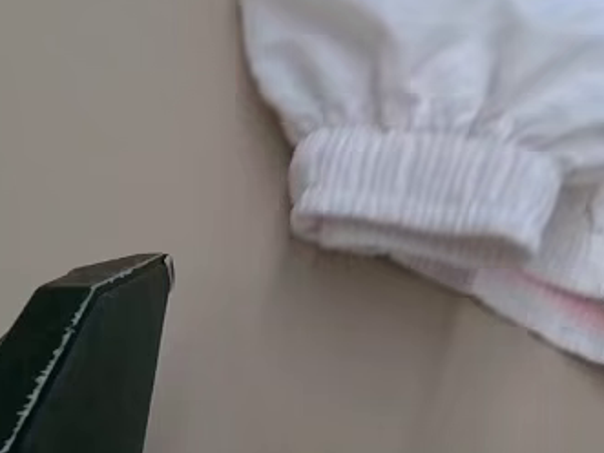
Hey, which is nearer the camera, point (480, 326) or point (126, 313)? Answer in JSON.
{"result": "point (126, 313)"}
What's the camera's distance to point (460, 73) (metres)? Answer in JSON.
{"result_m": 0.180}
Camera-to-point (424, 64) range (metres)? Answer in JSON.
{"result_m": 0.182}
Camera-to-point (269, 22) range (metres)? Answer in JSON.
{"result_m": 0.212}
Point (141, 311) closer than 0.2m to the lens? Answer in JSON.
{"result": true}
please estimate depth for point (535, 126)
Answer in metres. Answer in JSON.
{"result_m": 0.174}
